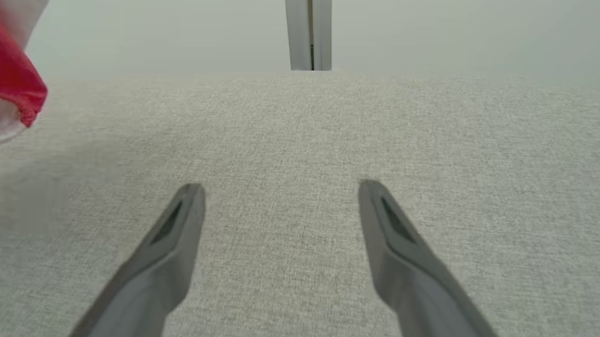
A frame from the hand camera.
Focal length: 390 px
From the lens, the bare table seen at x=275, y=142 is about 26.8 cm away.
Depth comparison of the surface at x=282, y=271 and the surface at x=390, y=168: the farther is the surface at x=390, y=168.
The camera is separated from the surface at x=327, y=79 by 36.6 cm.
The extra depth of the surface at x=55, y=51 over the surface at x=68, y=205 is 55.0 cm.
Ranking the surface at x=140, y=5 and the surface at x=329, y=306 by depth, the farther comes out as the surface at x=140, y=5.
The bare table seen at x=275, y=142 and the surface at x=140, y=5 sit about 57.3 cm from each other.
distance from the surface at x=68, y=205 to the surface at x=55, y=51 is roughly 72.4 cm
